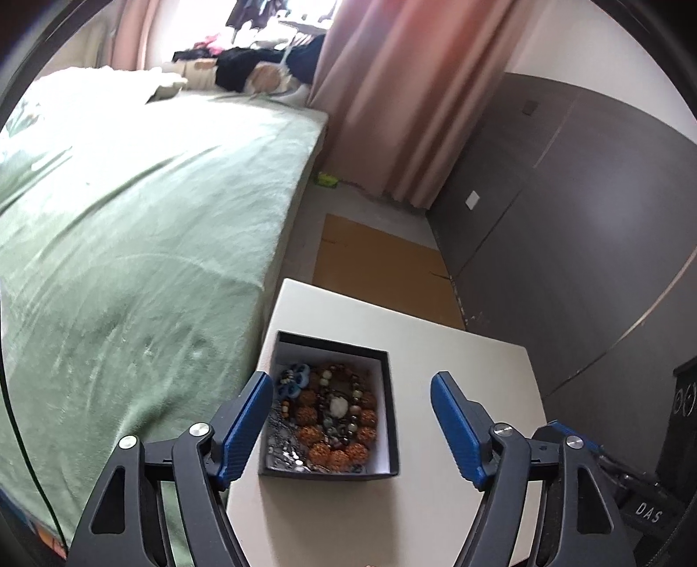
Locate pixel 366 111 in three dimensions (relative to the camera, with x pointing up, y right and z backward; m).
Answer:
(0.927, 0.094, -1.239)

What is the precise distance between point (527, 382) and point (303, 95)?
1.515 metres

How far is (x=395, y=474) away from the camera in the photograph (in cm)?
15.9

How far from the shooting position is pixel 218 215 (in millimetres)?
382

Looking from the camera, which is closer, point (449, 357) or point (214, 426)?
point (214, 426)

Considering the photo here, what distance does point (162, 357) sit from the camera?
20.6 centimetres

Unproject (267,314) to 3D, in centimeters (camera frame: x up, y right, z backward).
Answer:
(-3.9, -10.4, -33.4)

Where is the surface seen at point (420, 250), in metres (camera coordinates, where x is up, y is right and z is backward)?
(0.177, 0.377, -1.380)

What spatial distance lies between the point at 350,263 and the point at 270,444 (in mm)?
952

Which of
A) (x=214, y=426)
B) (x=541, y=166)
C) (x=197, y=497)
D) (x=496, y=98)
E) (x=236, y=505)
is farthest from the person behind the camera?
(x=496, y=98)

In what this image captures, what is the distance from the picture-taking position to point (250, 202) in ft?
1.429

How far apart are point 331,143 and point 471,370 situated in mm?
1421

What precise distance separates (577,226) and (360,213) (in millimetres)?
1057

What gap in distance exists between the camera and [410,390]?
0.283 m

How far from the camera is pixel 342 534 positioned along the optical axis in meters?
0.151

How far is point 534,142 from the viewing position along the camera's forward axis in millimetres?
828

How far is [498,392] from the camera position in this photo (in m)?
0.321

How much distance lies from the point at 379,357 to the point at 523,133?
1262mm

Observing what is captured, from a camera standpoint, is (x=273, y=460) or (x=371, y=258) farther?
(x=371, y=258)

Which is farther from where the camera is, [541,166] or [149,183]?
[541,166]

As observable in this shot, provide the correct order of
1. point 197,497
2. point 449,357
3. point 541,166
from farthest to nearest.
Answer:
point 541,166, point 449,357, point 197,497

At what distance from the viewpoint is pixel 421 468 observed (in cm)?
21.8

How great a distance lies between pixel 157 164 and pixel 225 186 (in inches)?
7.72
